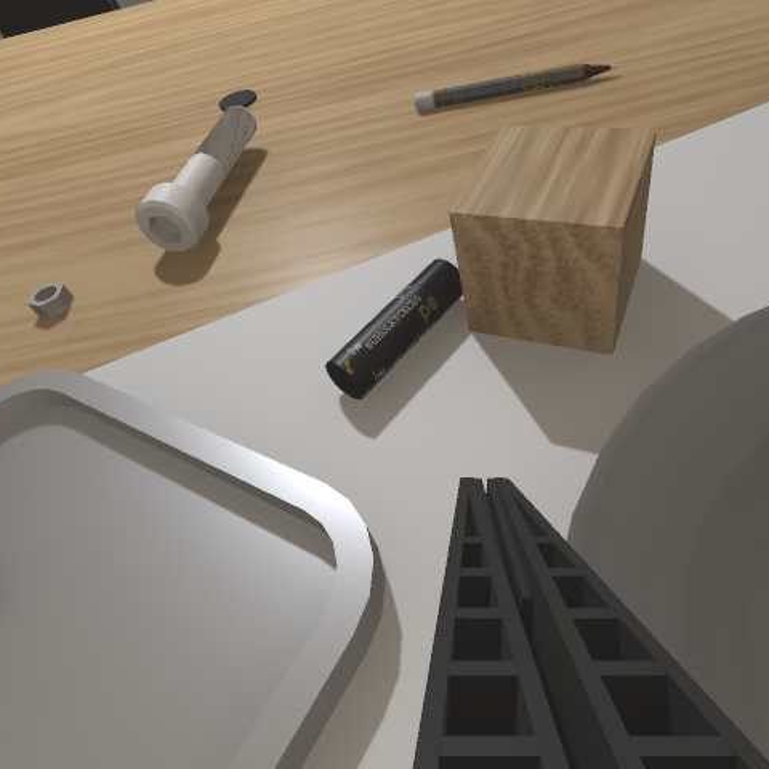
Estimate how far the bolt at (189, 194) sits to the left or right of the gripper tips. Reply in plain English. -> 10.2 centimeters to the left to line up with the bolt at (189, 194).
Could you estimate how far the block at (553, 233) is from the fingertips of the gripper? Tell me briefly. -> roughly 6.7 centimeters
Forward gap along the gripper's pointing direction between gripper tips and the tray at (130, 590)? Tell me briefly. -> Around 1.8 centimeters to go.
